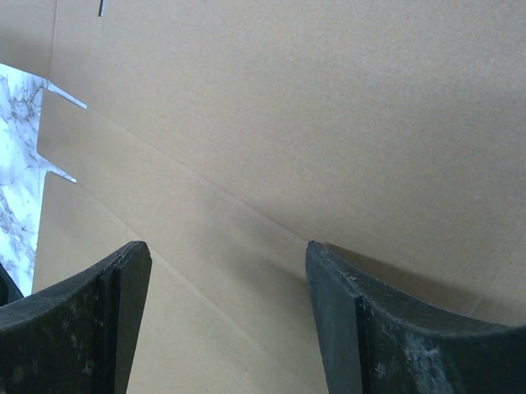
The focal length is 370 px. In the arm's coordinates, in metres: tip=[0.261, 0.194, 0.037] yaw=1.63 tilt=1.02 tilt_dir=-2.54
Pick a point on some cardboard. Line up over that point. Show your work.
Cardboard: pixel (351, 125)
Spot straight below the gripper: (265, 241)
Error right in the image ≈ 0.042 m
Error up in the image ≈ 0.049 m
Image right, in the arm's axes = (cos(yaw), sin(yaw)) = (cos(1.63), sin(1.63)) = (-0.059, 0.998)
Image up, in the arm's axes = (-sin(yaw), cos(yaw)) = (-0.998, -0.059)
Move = error right × image right + error up × image up = 0.042 × (-0.059, 0.998) + 0.049 × (-0.998, -0.059) = (-0.051, 0.039) m
Goal = tip + move = (0.261, 0.194) + (-0.051, 0.039) = (0.210, 0.233) m
Distance to move = √((-0.051)² + 0.039²) = 0.064 m
Lined up before moving (within 0.02 m)? 0.064 ≥ 0.02, so no
